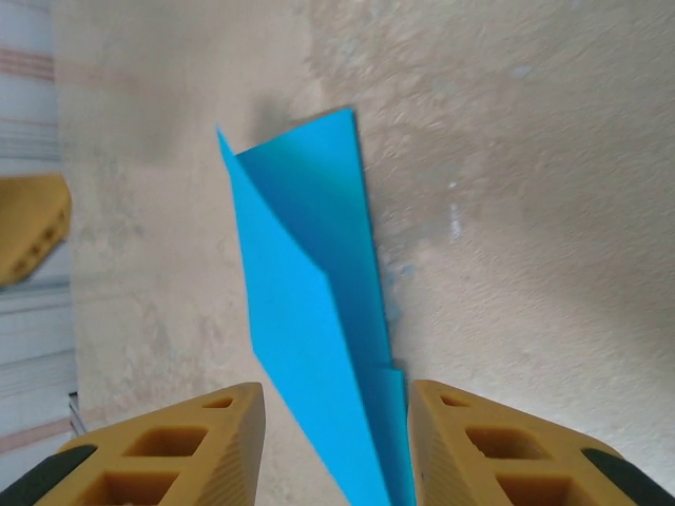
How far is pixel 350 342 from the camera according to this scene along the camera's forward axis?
16.7cm

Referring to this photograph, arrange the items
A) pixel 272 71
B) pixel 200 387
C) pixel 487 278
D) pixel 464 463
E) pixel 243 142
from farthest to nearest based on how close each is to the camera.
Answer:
pixel 200 387 > pixel 243 142 > pixel 272 71 > pixel 487 278 > pixel 464 463

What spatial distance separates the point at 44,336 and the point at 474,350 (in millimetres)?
654

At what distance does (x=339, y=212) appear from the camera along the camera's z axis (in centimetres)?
16.7

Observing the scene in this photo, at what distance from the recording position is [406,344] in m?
0.152

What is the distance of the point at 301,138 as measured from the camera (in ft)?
0.583

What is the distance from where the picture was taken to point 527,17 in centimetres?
11.1

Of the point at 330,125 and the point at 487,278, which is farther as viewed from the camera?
the point at 330,125

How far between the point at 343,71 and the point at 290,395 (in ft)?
0.486

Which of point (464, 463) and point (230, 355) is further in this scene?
point (230, 355)

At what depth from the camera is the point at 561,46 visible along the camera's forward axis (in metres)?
0.106

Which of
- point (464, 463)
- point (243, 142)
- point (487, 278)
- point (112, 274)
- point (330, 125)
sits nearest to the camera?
point (464, 463)

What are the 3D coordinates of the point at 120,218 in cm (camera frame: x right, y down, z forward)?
(-19.6, -2.9, 37.7)

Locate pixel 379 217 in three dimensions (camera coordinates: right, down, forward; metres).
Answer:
(0.017, -0.012, 0.156)

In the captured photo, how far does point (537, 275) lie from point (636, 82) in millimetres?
52

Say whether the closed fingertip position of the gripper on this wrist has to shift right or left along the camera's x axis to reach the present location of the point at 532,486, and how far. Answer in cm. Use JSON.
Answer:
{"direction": "right", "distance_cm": 2.8}

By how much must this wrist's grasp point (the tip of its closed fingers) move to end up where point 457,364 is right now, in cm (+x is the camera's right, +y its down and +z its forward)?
(4.0, 0.4, 4.4)

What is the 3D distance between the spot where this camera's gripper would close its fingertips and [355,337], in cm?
7.2

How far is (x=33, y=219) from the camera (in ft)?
0.678

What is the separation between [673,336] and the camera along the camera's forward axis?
0.095 metres

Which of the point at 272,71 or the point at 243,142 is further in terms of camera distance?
the point at 243,142

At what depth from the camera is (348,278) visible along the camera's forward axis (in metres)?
0.167

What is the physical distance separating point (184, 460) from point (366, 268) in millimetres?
108

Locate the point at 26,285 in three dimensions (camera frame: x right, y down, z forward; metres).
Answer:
(-0.422, 0.047, 0.564)

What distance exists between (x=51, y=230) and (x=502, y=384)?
0.221m

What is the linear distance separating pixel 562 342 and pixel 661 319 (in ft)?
0.077

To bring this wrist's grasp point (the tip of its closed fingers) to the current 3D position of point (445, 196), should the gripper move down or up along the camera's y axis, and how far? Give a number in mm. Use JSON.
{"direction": "up", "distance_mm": 51}
